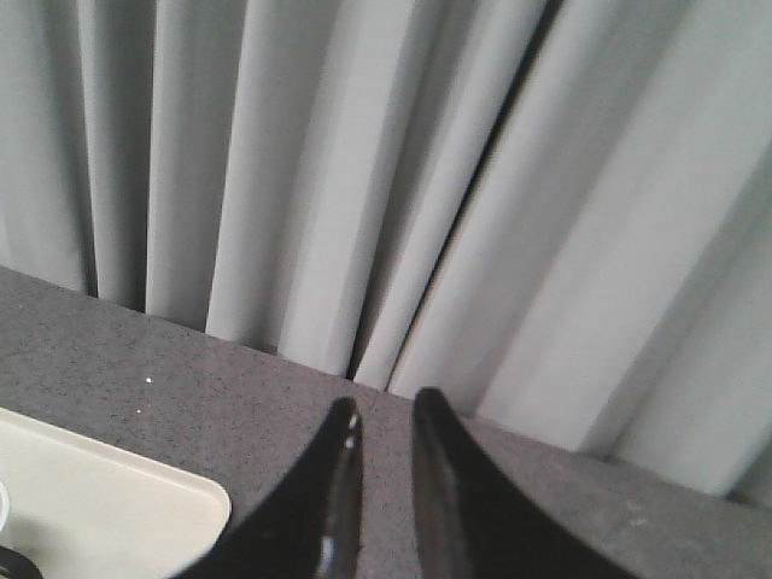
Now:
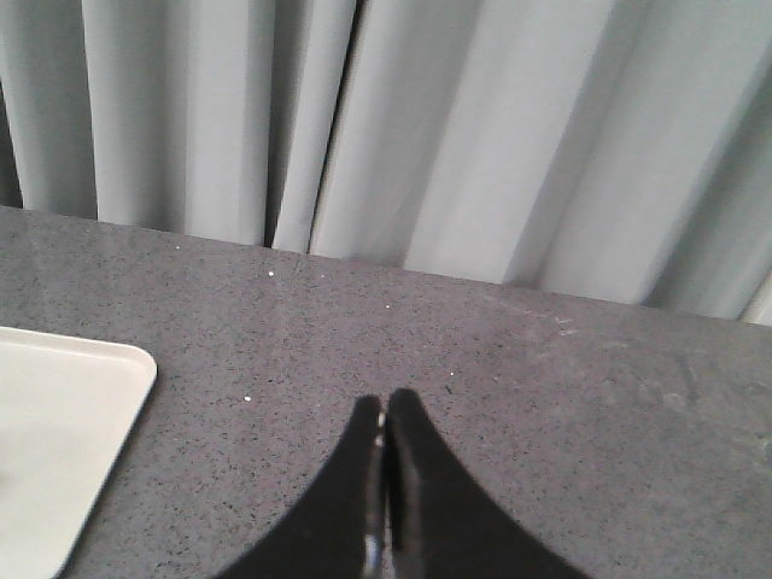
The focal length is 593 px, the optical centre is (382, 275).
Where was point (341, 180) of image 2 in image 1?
[427, 332]
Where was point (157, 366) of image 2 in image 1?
[231, 504]
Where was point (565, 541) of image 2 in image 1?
out of view
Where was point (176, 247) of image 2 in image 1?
[268, 371]
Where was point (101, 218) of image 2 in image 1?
[209, 332]
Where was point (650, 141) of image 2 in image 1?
[746, 341]
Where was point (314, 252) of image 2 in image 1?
[392, 391]
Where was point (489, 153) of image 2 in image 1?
[574, 328]
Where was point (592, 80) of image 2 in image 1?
[688, 280]
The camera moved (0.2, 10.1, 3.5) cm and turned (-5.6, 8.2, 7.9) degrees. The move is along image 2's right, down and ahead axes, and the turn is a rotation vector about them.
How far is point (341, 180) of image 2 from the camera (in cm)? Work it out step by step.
In image 1: (427, 332)
Lens distortion: small
With the camera's turn undone = (427, 332) rotated by (5.6, -8.2, -7.9) degrees = (346, 273)
Parallax in y = 273 − 180 = 93 px
Pixels from centre = 273 − 275 = -2 px
Depth = (focal length × move down − pixels from centre × move ahead) / parallax = (593 × 10.1 − (-2) × 3.5) / 93 = (5989.3 − (-7)) / 93 = 5996.3 / 93 = 64.5 cm
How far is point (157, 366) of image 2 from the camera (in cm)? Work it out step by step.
In image 1: (231, 504)
Lens distortion: small
With the camera's turn undone = (231, 504) rotated by (5.6, -8.2, -7.9) degrees = (174, 472)
Parallax in y = 472 − 366 = 106 px
Pixels from centre = 472 − 275 = 197 px
Depth = (focal length × move down − pixels from centre × move ahead) / parallax = (593 × 10.1 − 197 × 3.5) / 106 = (5989.3 − 689.5) / 106 = 5299.8 / 106 = 50.0 cm
